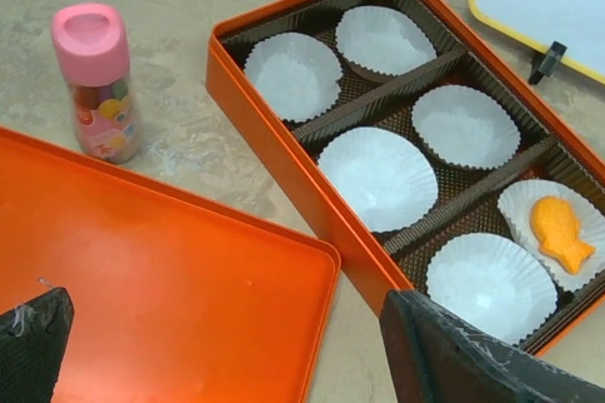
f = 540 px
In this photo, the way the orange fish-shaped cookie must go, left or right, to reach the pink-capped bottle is left.
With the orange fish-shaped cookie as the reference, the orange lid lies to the left in the picture.
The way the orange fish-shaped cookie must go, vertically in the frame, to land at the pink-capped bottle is up.
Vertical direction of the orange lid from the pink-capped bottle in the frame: down
